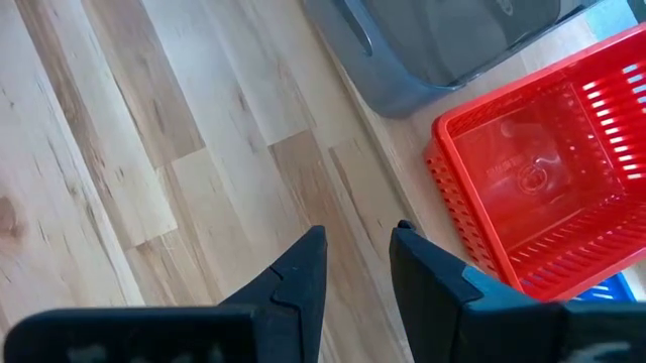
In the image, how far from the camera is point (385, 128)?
23.4 centimetres

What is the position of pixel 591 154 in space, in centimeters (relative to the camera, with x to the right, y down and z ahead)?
(19.3, -2.1, 23.9)

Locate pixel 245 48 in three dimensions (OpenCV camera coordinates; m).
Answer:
(-0.070, -0.112, 0.272)

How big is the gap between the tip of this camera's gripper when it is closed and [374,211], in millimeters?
168

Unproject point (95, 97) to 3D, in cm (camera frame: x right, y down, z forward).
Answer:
(-18.3, -6.7, 25.4)

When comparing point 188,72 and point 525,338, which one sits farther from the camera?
point 188,72

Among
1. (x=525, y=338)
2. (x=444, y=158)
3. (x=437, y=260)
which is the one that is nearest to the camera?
(x=525, y=338)

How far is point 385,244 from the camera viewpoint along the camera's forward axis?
0.274 metres

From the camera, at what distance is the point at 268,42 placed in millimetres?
275

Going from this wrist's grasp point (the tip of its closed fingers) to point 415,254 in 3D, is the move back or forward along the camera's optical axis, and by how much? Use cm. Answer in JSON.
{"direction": "back", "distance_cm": 2.7}

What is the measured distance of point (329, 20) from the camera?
0.202m

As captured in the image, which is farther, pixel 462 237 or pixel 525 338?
pixel 462 237

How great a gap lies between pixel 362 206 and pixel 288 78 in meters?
0.124

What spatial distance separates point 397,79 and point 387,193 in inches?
5.14

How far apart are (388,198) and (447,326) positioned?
214 millimetres

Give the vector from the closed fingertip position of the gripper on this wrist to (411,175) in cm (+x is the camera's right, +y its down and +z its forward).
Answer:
(4.8, -2.4, 12.3)

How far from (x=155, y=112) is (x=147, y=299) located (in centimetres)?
14.5

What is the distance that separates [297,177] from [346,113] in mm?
69

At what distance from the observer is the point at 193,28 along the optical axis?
26.8 cm

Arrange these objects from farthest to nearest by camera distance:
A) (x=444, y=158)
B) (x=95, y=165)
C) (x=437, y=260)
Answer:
1. (x=95, y=165)
2. (x=444, y=158)
3. (x=437, y=260)

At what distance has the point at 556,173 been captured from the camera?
237mm

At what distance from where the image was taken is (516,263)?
21.6 cm

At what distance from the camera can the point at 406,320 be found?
0.089 m

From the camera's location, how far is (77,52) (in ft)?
0.836

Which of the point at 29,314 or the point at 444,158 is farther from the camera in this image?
the point at 29,314

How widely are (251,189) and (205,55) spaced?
116 mm

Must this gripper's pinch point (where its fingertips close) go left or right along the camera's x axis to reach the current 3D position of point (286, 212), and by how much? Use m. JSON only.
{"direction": "left", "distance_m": 0.045}
